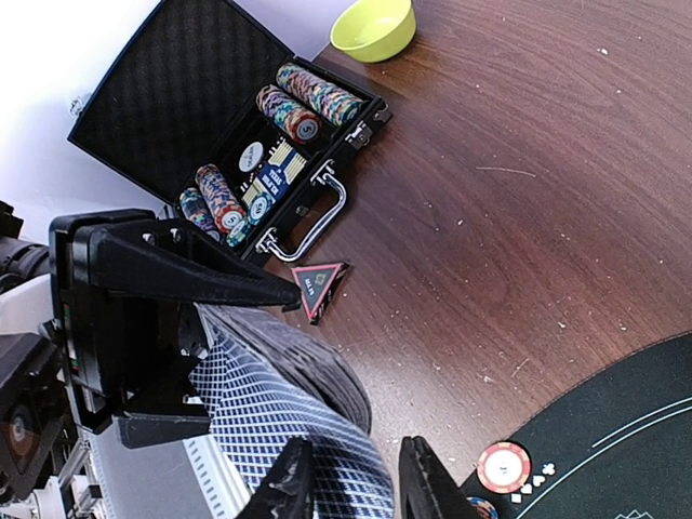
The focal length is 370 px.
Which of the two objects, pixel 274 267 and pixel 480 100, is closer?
pixel 480 100

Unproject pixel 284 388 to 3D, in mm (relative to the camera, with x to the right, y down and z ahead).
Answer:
(-17, 34, 89)

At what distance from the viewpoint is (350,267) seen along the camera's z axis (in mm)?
353

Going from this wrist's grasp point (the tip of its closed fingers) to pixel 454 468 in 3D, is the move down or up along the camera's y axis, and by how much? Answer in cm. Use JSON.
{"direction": "down", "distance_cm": 10.9}

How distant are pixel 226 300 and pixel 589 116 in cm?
32.1

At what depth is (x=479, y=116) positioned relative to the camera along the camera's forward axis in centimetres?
32.3

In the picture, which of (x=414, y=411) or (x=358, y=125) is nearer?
(x=414, y=411)

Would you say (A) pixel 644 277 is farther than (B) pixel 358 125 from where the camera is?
No

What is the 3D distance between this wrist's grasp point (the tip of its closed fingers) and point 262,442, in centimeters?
2.9

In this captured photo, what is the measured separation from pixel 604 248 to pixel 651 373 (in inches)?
3.92

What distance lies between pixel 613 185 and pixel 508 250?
10.5 cm

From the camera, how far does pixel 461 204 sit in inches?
12.14

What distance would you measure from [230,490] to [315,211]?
0.34m

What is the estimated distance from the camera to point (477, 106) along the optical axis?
1.073ft

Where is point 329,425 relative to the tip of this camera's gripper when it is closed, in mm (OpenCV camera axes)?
(-7, -13, -8)

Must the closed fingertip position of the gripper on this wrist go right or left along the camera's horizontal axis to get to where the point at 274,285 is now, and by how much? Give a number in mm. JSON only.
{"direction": "left", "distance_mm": 31}

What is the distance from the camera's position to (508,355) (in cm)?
25.0

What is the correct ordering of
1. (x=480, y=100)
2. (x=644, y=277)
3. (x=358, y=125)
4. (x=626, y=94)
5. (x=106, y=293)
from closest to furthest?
(x=106, y=293) < (x=644, y=277) < (x=626, y=94) < (x=480, y=100) < (x=358, y=125)

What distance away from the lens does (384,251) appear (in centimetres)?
33.8

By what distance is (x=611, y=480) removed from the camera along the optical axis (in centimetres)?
17.6

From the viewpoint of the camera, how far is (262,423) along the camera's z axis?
3.94 inches

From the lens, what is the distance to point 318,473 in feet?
0.26

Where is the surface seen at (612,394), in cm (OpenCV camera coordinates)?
(18.1, 9.5, 19.7)

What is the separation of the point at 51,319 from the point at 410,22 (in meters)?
0.43

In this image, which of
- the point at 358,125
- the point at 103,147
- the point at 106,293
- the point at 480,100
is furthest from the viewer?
the point at 103,147

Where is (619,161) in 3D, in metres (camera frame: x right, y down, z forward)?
(0.219, -0.077, 0.238)

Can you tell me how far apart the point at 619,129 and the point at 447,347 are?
9.43 inches
